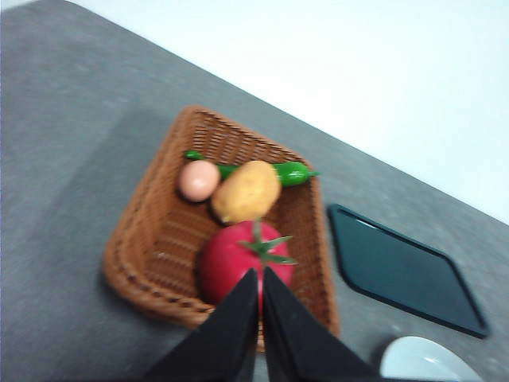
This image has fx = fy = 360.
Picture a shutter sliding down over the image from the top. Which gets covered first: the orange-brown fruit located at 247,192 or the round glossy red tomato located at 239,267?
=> The orange-brown fruit.
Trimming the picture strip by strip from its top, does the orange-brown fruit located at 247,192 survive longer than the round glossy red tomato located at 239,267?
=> No.
